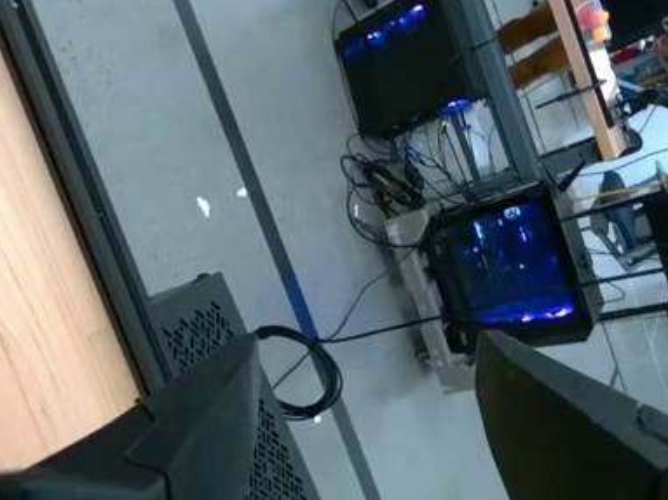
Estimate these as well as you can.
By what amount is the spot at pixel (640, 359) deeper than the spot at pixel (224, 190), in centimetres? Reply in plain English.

The distance from the camera to the spot at pixel (640, 359) exceeds that to the spot at pixel (224, 190) by 224cm.

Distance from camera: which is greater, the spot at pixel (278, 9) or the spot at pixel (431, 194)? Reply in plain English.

Looking at the spot at pixel (278, 9) and the spot at pixel (431, 194), the one further back is the spot at pixel (431, 194).

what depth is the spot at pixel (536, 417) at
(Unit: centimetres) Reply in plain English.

The image puts the spot at pixel (536, 417) at a depth of 8cm.

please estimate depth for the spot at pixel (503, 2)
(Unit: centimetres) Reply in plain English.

The z-distance from the camera to the spot at pixel (503, 2) is 279cm.

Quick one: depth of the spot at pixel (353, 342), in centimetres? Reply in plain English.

The camera sees the spot at pixel (353, 342) at a depth of 195cm.

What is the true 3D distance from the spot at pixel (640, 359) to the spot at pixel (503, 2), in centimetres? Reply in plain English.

Between the spot at pixel (640, 359) and the spot at pixel (503, 2), the distance is 256cm.

